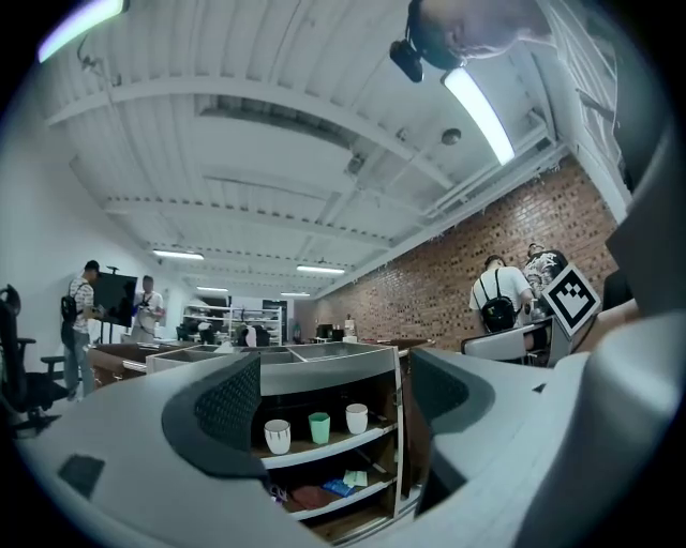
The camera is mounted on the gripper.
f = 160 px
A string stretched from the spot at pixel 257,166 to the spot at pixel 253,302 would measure 435.1 cm.
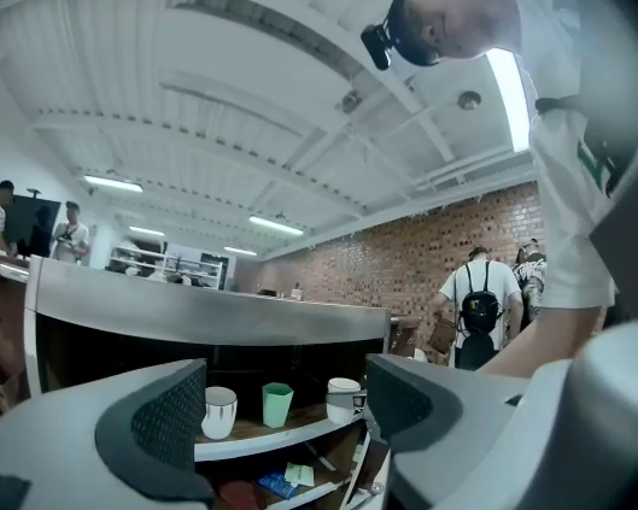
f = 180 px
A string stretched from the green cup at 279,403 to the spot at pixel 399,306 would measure 274.5 cm.
